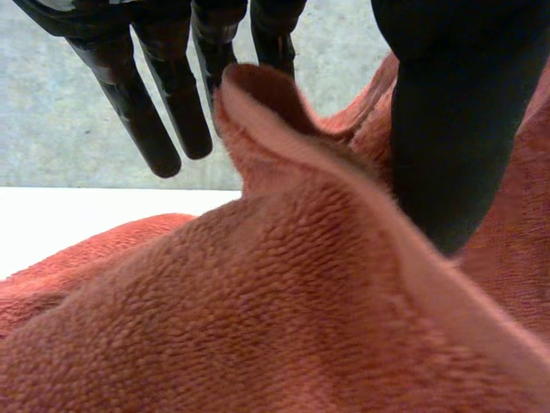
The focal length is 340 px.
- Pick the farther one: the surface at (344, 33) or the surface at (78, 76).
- the surface at (344, 33)
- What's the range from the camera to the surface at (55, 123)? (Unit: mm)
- 569 mm
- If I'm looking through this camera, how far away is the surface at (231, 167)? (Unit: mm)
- 664 mm
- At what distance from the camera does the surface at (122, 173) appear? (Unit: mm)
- 614 mm
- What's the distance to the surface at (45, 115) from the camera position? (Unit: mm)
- 563 mm
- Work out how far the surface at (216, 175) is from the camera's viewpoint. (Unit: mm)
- 659 mm
